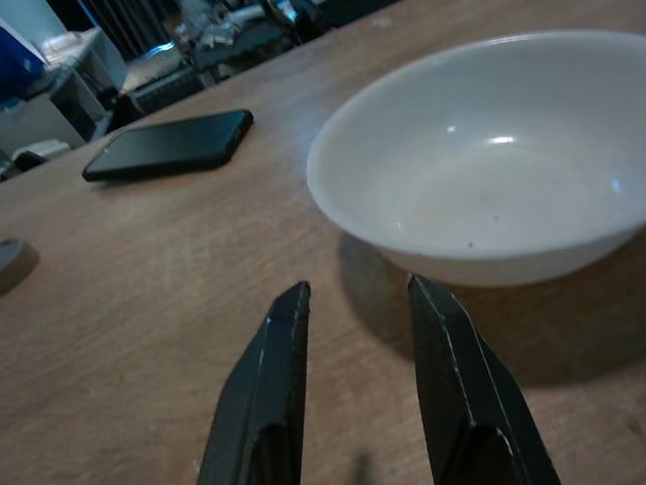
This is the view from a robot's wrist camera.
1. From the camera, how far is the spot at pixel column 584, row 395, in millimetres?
It's 132mm away.
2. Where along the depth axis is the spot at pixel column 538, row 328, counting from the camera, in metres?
0.150m.
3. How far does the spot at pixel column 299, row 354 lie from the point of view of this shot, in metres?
0.079m, roughly.
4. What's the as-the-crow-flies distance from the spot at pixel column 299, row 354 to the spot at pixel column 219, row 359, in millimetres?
Estimated: 129mm.
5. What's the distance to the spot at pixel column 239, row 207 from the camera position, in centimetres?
Close to 27.4cm.
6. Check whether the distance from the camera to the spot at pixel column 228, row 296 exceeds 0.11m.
yes
